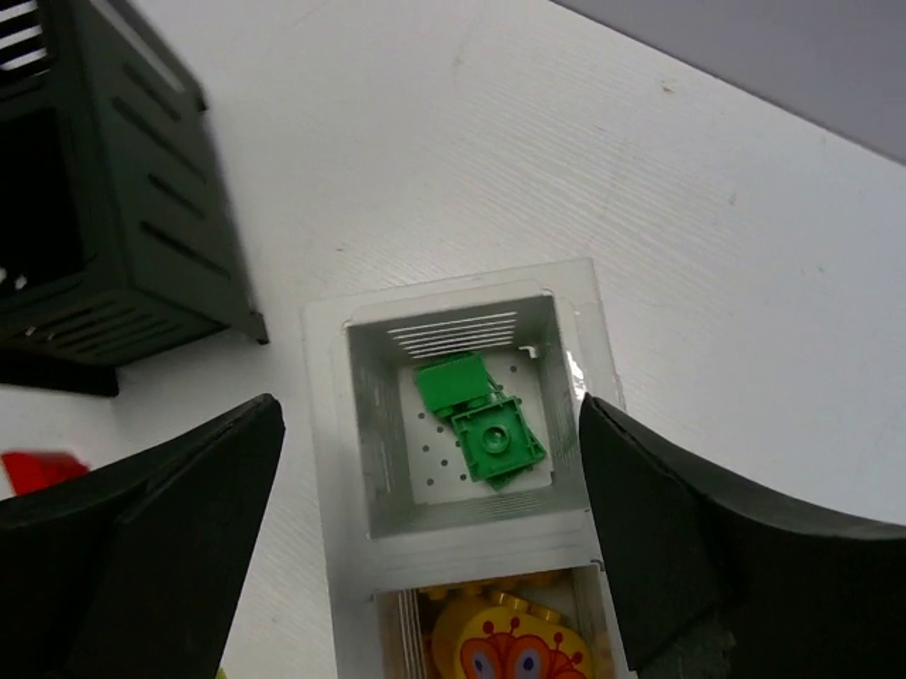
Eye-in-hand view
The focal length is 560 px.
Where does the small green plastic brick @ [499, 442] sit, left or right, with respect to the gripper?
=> Right.
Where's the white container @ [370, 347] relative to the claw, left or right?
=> Left.
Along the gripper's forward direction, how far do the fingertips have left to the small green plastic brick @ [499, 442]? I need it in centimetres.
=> 5.0 cm.
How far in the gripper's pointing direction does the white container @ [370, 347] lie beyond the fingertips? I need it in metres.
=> 0.063 m.
